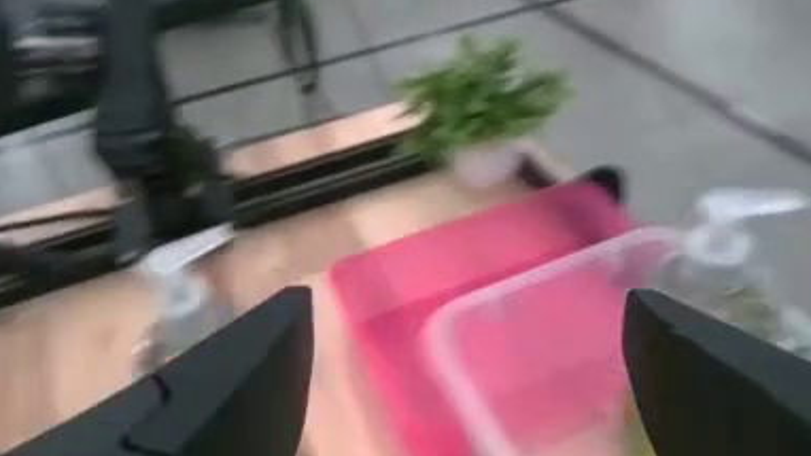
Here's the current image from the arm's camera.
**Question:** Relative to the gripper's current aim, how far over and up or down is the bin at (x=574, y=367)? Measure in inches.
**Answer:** right: 4.0, down: 8.1

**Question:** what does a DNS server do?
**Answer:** It translates domain names into IP addresses so computers can find each other on a network.

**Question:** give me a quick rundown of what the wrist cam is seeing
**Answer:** It's a blurry view of a wooden tabletop with a clear plastic container sitting on a pink mat or sheet. There are two clear bottles with white pump tops, one on each side, and a green plant in a light pot near the back edge. Dark gripper fingers show at the bottom, and there's black equipment at the upper left.

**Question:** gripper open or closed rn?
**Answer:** Open, fingers wide apart

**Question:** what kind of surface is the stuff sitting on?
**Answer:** A light wood-toned tabletop, part of it covered by something flat and pink.

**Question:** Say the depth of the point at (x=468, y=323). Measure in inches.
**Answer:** 15.8

